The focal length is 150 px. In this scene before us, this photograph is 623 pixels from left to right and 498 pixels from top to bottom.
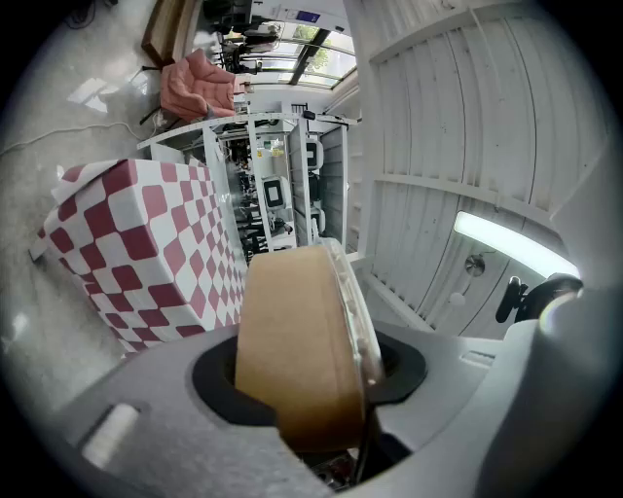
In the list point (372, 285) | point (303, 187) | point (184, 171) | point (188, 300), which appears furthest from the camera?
point (372, 285)

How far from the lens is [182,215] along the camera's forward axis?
35.1 centimetres

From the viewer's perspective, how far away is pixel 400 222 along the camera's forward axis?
7.333 ft

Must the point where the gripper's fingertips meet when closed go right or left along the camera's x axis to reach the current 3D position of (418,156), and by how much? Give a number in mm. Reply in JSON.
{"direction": "right", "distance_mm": 1469}

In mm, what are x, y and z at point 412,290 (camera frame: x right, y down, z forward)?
(1785, 749, 2238)

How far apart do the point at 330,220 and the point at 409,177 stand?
1261 mm

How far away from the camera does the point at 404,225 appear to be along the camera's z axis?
2.168m

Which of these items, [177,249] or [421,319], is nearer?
[177,249]

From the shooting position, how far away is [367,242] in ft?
9.236

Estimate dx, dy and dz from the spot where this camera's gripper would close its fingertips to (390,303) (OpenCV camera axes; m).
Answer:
(1.557, 1.047, 2.459)

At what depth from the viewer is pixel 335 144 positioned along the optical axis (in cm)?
150.5

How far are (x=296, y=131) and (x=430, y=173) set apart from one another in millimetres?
1739

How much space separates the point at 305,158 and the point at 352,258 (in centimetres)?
217.2

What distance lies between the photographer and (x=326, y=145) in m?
1.693

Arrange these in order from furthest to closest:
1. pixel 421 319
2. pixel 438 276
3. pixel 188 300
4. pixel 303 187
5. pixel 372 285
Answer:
pixel 372 285 → pixel 421 319 → pixel 438 276 → pixel 303 187 → pixel 188 300

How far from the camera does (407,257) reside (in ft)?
7.356

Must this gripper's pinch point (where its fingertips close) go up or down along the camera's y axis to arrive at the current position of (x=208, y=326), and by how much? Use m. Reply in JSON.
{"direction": "down", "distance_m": 0.185}

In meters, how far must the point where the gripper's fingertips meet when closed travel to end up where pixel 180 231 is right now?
0.442

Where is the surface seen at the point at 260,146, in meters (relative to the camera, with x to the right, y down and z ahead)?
(-0.451, -0.912, 1.125)

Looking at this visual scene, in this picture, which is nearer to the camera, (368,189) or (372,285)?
(368,189)

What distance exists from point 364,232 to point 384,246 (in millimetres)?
487

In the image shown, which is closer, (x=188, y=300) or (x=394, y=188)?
(x=188, y=300)

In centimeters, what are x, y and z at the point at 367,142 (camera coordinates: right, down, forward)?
(93.9, -175.4, 204.2)

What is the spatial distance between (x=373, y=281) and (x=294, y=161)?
9.291 ft

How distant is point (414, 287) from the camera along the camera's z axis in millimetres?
2189

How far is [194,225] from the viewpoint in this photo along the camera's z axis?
0.422 metres

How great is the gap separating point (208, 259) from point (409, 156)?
8.443ft
